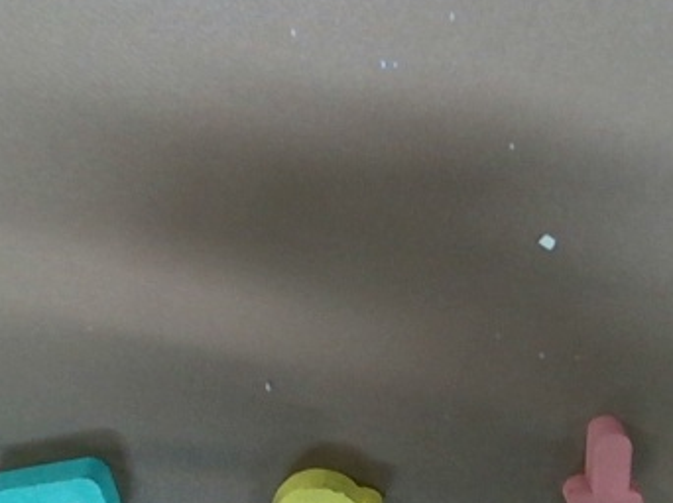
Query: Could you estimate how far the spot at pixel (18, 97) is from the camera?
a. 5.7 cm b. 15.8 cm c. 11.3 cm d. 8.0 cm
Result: b. 15.8 cm
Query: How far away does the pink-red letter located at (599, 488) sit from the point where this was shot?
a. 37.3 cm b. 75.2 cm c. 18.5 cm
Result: c. 18.5 cm
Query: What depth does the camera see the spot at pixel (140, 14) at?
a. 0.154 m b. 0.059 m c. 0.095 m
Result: a. 0.154 m
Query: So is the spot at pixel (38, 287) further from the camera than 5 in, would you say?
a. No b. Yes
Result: b. Yes
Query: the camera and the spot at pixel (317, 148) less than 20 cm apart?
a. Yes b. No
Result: a. Yes
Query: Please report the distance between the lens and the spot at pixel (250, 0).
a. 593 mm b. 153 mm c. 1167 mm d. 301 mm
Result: b. 153 mm
